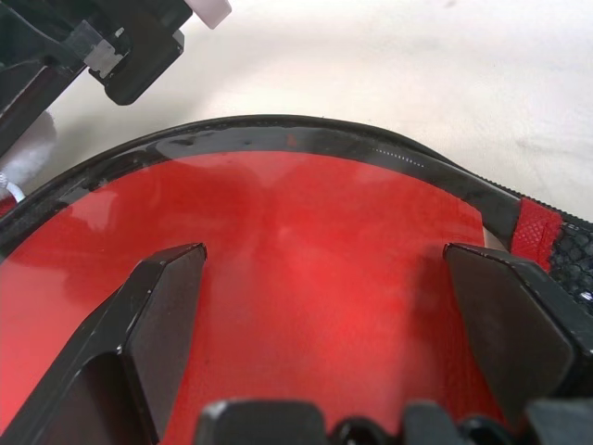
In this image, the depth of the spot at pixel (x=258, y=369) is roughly 9 cm.
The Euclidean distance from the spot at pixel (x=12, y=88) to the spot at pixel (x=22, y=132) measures 2 cm.
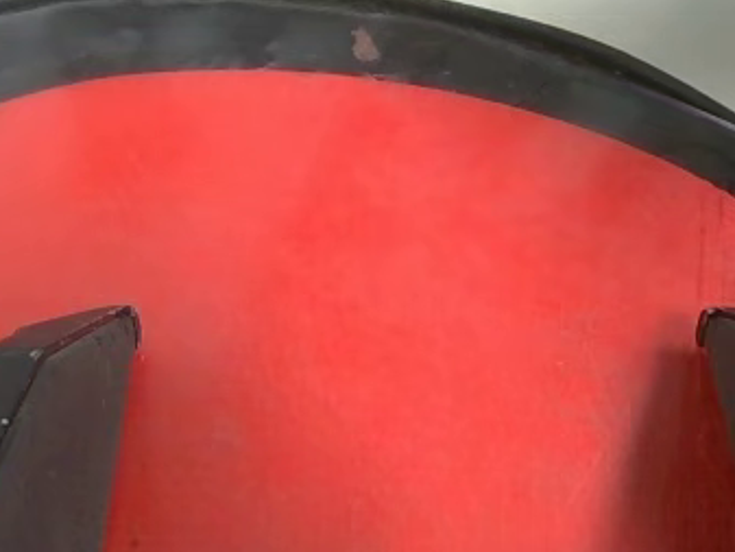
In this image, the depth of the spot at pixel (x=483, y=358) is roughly 11 cm.
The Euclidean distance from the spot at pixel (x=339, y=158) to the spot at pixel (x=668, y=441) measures 6 cm.
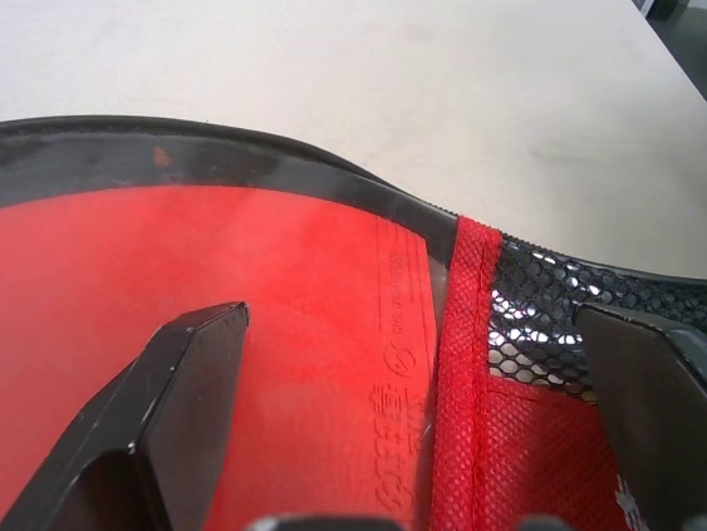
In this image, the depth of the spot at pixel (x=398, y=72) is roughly 21 cm.
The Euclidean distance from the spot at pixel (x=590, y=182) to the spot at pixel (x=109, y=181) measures 15 cm.
